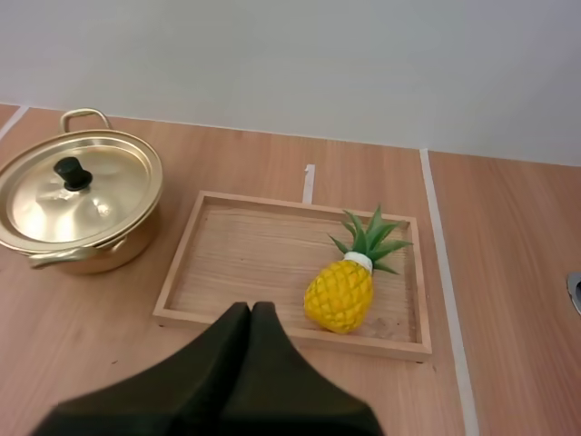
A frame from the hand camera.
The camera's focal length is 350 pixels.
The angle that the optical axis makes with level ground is 53°.
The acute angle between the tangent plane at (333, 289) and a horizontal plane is 15°.
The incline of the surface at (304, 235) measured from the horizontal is 1°.
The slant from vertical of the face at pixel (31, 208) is 81°.
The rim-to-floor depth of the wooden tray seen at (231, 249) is 1.6 centimeters.
